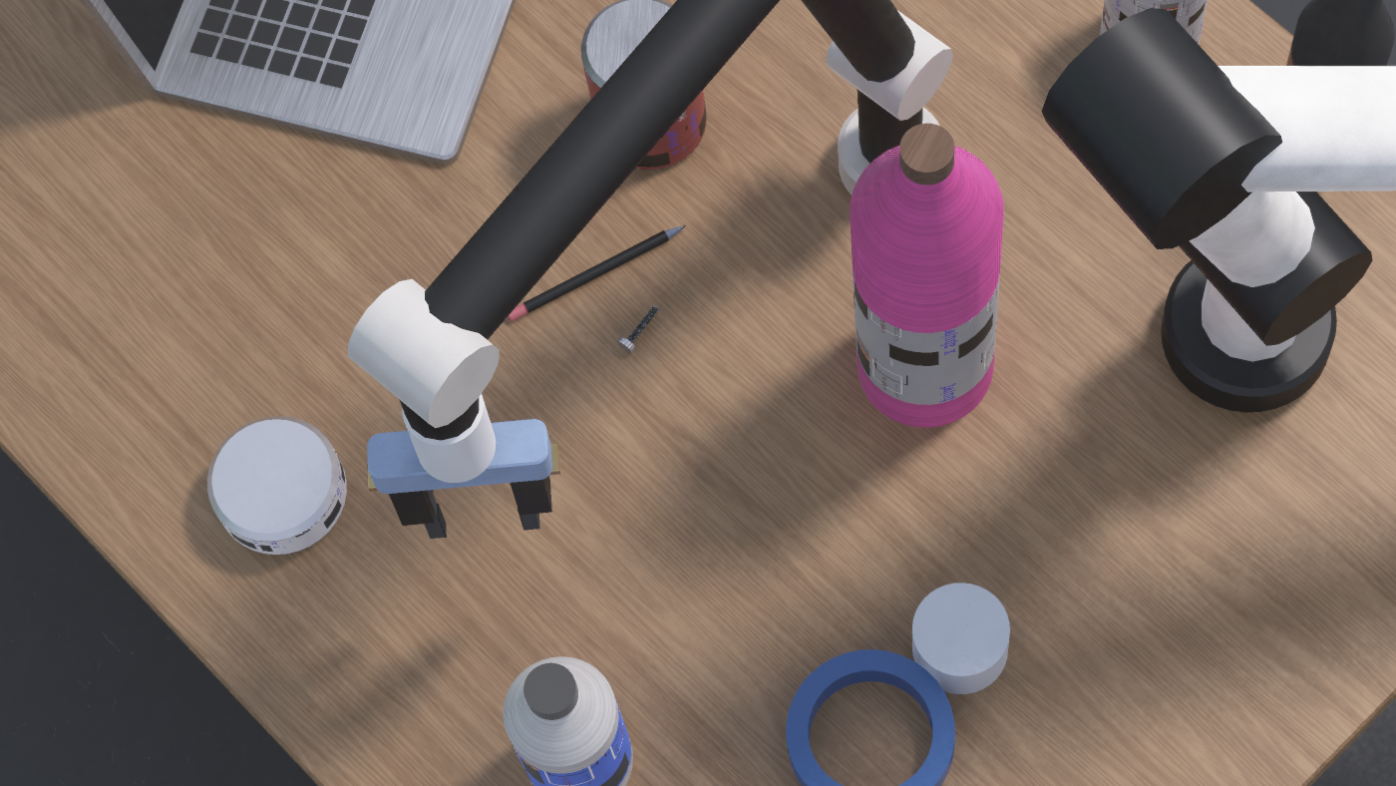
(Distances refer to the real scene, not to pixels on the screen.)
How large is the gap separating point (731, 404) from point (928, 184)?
323mm

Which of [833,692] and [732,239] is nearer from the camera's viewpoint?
[833,692]

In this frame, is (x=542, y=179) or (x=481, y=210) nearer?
(x=542, y=179)

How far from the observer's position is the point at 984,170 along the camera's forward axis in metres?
1.646

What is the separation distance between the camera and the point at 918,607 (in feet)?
5.786

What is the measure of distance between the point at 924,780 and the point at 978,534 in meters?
0.170

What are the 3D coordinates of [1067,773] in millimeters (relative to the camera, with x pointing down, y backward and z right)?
(232, -1760, 225)

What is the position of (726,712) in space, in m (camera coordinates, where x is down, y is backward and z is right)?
(0.198, -1.789, 0.018)

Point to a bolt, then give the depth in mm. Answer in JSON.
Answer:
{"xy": [636, 331], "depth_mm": 1880}

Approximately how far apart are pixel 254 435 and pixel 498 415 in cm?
15.7

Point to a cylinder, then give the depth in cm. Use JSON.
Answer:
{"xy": [961, 637], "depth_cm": 175.5}

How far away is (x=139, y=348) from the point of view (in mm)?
1909

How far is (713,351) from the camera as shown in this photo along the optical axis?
6.167 feet

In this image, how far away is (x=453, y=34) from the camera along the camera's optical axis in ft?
6.455

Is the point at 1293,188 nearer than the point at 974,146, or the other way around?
the point at 1293,188

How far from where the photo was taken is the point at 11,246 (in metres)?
1.944

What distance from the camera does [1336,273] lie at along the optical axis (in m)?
1.691

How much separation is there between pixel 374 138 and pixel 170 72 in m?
0.154

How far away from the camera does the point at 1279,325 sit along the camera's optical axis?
5.594 feet
